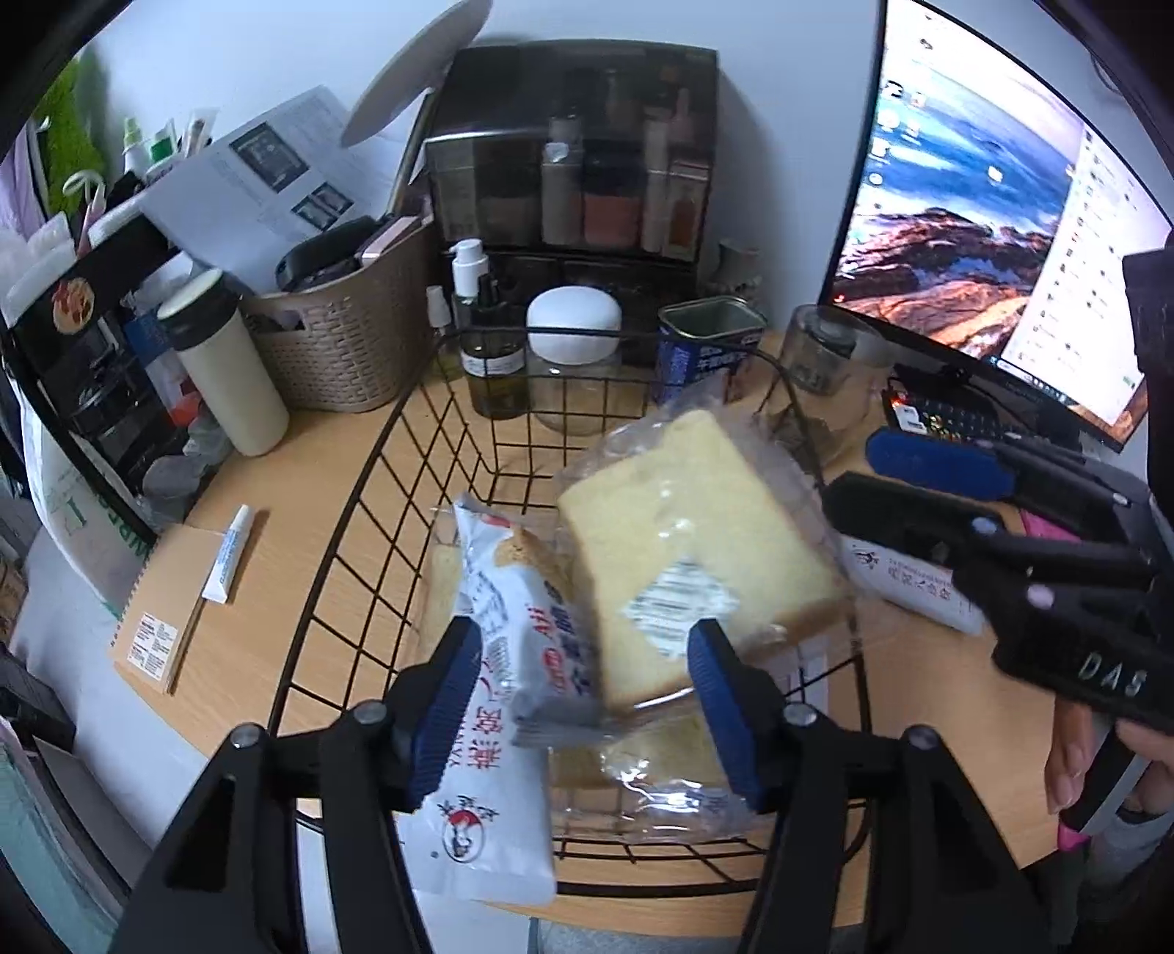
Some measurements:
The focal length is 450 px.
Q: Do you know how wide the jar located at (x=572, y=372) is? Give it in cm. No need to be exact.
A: about 7 cm
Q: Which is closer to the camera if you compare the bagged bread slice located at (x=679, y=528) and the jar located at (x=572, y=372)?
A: the bagged bread slice
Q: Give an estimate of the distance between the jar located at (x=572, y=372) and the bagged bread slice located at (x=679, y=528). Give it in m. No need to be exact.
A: about 0.20 m
